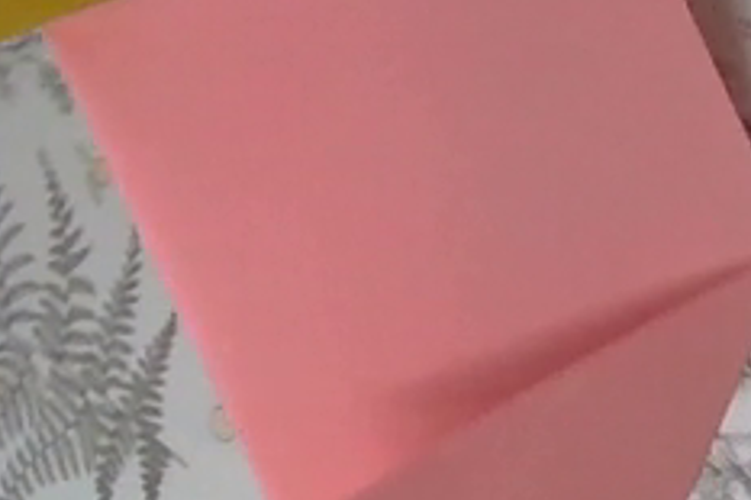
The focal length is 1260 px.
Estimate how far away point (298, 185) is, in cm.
20.6
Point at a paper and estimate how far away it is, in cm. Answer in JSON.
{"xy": [407, 101], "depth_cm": 20.3}
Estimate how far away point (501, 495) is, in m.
0.19
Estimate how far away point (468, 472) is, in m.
0.19
